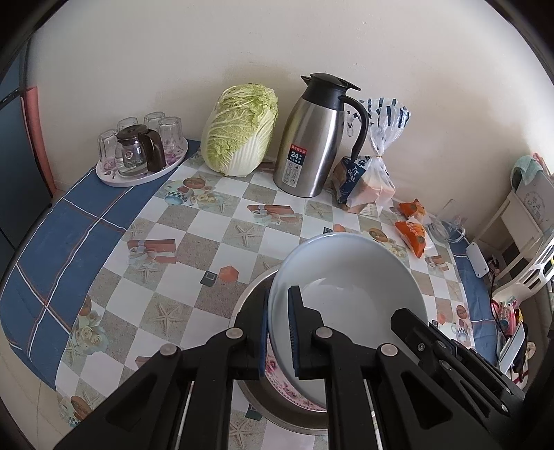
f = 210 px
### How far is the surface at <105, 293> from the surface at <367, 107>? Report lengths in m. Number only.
0.585

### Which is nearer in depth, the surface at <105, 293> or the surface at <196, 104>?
surface at <105, 293>

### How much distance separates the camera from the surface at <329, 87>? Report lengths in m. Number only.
0.311

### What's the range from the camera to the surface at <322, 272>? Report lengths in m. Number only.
0.145

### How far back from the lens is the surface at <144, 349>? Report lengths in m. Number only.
0.214

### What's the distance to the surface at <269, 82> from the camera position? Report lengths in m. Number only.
0.417

